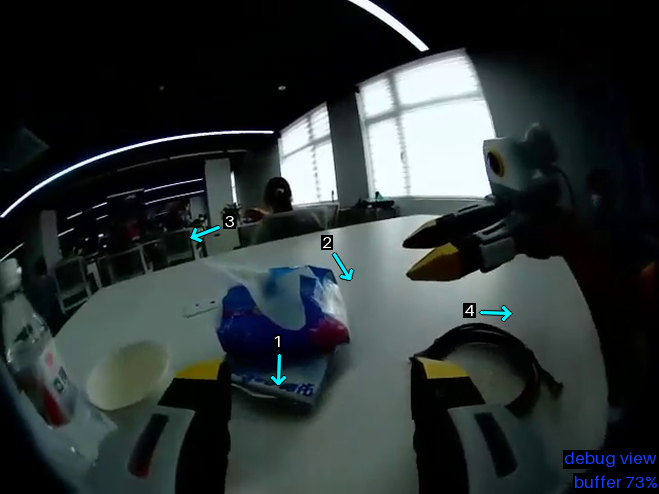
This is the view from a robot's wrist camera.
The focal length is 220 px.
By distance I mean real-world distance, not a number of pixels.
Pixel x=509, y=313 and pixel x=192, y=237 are 315.8 centimetres apart.
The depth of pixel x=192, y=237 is 255.7 centimetres.
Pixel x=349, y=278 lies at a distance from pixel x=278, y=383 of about 31.1 centimetres.
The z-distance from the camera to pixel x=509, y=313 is 22.3 centimetres.
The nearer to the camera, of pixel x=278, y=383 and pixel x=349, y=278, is pixel x=278, y=383.
